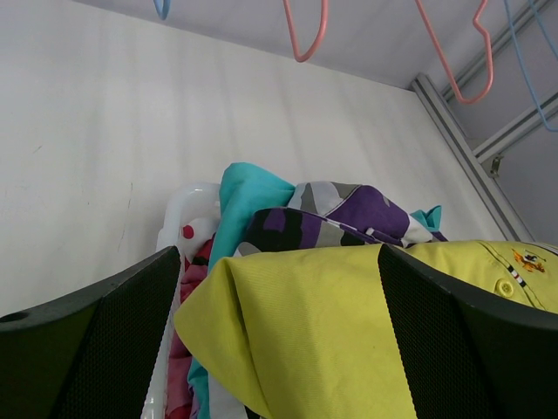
Q1. Which has the larger depth value, the spot at (419, 361) or the spot at (67, 202)?
A1. The spot at (67, 202).

Q2. From where this photo was taken, how far away is the spot at (291, 17)? Measure in centimetres.
A2. Around 69.8 cm.

Q3. For this image, is the camera closer to the spot at (351, 113) or not, when compared with the spot at (245, 381)?
A3. No.

Q4. How far from the camera would you say the spot at (302, 340) is? Measure in centimetres.
A4. Around 19.7 cm.

Q5. Tell me if the spot at (256, 374) is beyond 40 cm from the camera.
A5. No.

Q6. Using depth, how far is the spot at (291, 17) from the spot at (302, 340)? Measure in centimetres.
A6. Around 69.1 cm.

Q7. How far do you reckon the spot at (67, 202) is from the spot at (351, 113)? Measure in centimetres.
A7. Around 57.9 cm.

